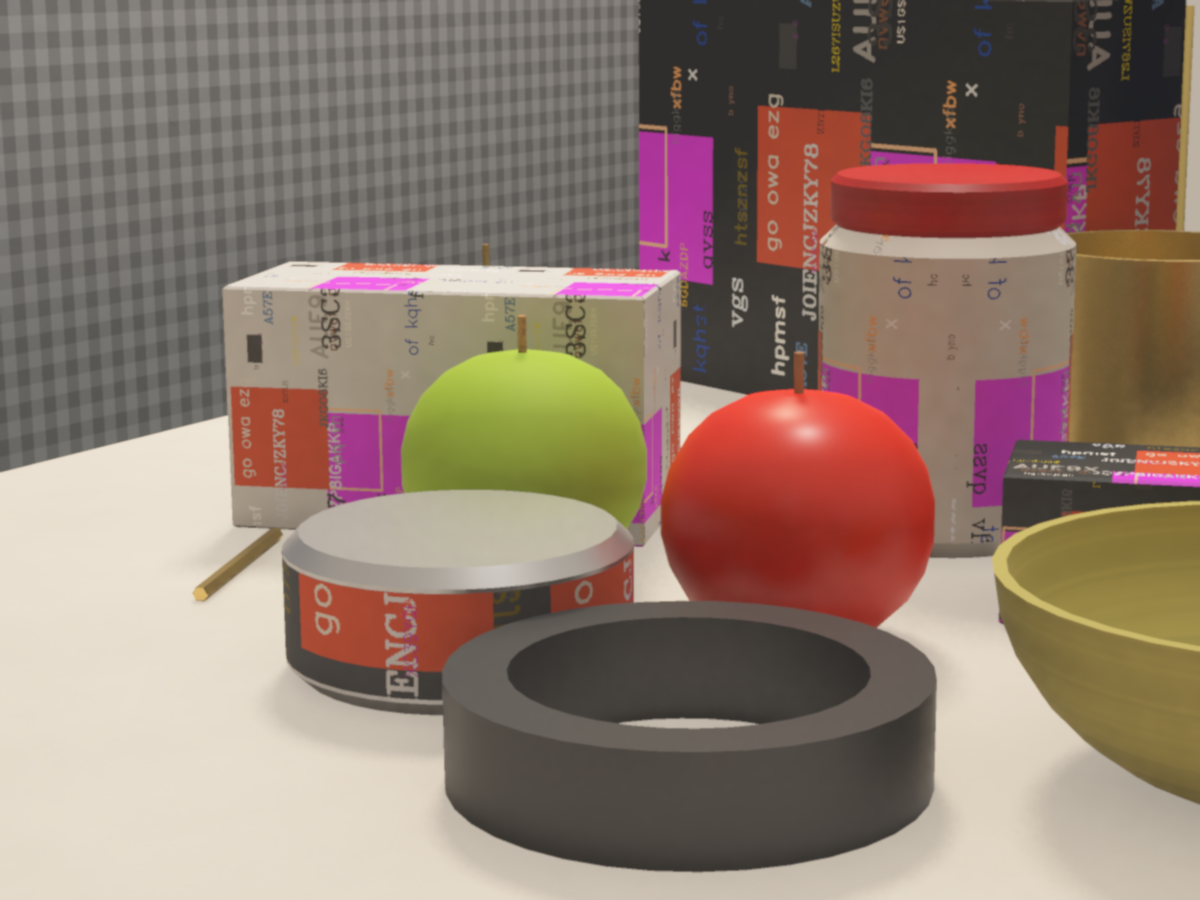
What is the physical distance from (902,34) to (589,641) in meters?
0.370

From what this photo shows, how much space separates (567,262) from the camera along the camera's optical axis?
138.7cm

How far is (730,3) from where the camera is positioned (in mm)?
880

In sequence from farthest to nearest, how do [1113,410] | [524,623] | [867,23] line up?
1. [867,23]
2. [1113,410]
3. [524,623]

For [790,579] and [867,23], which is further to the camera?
[867,23]

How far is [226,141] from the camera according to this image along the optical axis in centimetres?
112.4

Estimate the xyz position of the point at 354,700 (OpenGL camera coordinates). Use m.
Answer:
(-0.057, -0.058, -0.533)

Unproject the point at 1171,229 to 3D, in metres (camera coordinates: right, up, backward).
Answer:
(0.200, 0.077, -0.807)

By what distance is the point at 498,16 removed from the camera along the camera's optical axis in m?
1.301

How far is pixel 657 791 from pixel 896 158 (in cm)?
43.5

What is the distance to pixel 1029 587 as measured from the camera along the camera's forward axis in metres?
0.505

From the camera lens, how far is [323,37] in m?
1.176

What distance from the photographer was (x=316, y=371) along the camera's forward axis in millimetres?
686

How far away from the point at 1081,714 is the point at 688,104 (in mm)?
493

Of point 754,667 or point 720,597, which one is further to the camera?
point 720,597

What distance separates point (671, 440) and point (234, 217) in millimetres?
482

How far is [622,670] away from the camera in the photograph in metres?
0.520
